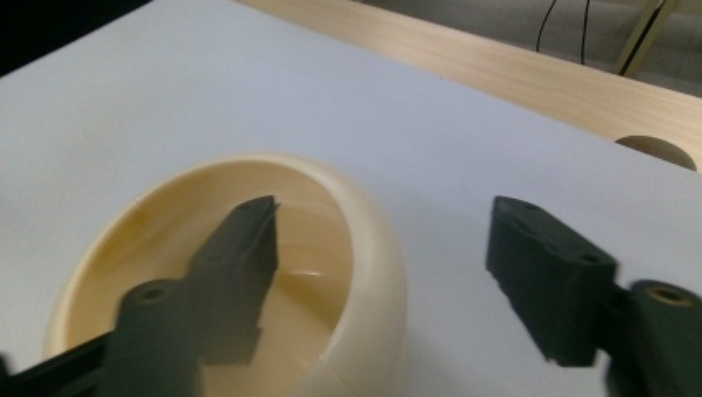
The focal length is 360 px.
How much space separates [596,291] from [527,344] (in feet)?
0.373

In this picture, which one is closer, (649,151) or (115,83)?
(649,151)

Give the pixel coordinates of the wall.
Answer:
[384, 224]

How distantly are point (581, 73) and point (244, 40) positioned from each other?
0.314 m

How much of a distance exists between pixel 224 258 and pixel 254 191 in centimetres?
6.0

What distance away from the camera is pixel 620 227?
0.631ft

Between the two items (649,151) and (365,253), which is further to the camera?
(649,151)

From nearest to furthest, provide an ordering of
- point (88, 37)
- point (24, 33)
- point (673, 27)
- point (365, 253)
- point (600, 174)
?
point (365, 253), point (600, 174), point (88, 37), point (24, 33), point (673, 27)

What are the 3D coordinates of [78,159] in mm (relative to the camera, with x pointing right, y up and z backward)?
(-214, 31, -281)

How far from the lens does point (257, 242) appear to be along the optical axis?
0.263 ft

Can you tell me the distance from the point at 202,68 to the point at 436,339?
311 mm

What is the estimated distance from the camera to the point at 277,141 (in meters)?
0.264

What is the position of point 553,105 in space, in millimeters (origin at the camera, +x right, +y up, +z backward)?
(163, 75, -285)

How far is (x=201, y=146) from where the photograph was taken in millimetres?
272

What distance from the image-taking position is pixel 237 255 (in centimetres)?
7.3

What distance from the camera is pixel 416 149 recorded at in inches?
9.59

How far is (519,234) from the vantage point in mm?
82

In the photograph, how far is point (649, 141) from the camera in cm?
25.2
